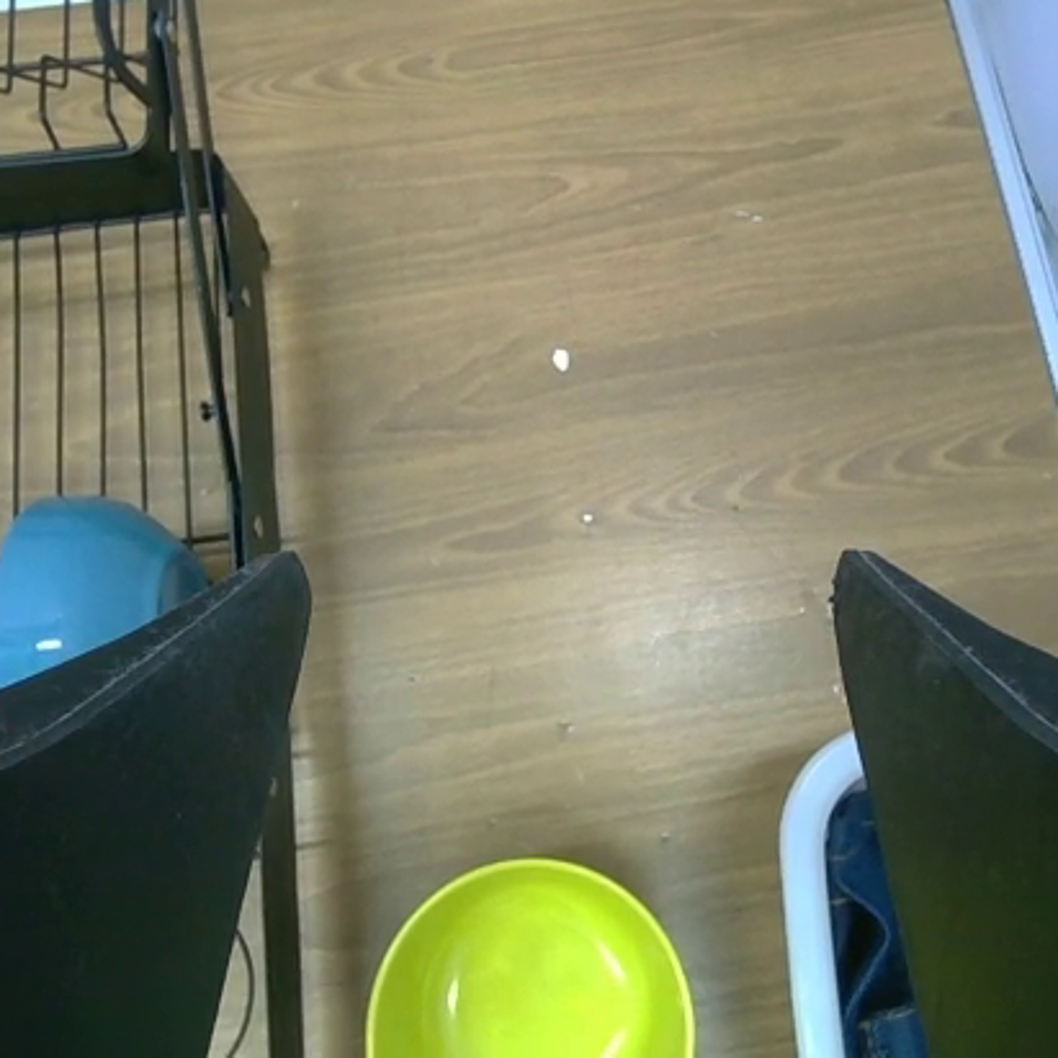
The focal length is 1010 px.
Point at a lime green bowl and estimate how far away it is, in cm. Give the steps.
Position in the image: (531, 969)
Endpoints: (384, 957), (678, 957)
Size in the image = 678 - 384 = 294 px
Physical size ≈ 10.3 cm
Depth = focal length × physical size / size in the image = 1010 × 10.3 / 294 = 35.4 cm
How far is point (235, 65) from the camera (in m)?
0.502
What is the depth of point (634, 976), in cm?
38.4
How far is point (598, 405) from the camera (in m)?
0.460
